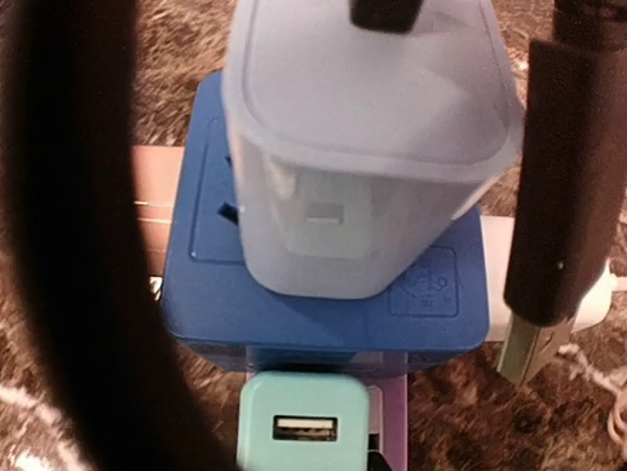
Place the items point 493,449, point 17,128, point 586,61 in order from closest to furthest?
point 586,61 < point 493,449 < point 17,128

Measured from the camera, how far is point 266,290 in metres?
0.085

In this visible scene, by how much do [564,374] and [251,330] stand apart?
0.142 m

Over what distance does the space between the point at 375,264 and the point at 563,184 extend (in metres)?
0.033

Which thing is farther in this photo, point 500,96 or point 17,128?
point 17,128

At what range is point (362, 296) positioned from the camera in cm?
8.5

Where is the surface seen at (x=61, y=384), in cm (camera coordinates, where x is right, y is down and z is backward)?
(-10.1, 6.0, -15.1)

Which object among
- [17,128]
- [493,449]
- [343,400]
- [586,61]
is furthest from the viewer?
[17,128]

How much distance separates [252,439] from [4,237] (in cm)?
16.5

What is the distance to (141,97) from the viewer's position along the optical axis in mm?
203

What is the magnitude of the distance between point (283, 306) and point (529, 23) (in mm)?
250

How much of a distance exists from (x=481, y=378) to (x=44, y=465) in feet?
0.579

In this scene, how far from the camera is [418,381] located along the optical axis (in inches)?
6.12

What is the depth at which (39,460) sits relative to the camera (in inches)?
5.44

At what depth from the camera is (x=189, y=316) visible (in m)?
0.082

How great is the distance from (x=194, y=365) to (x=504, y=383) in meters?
0.119

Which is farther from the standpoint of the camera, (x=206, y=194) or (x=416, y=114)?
(x=206, y=194)

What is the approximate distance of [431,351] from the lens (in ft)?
0.277

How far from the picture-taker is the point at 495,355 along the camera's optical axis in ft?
0.522

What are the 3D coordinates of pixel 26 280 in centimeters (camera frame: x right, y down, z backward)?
(-12.6, 1.9, -16.7)

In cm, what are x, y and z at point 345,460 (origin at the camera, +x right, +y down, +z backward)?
(0.7, 4.7, -8.5)

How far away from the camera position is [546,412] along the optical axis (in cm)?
15.0

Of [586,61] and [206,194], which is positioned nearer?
[586,61]
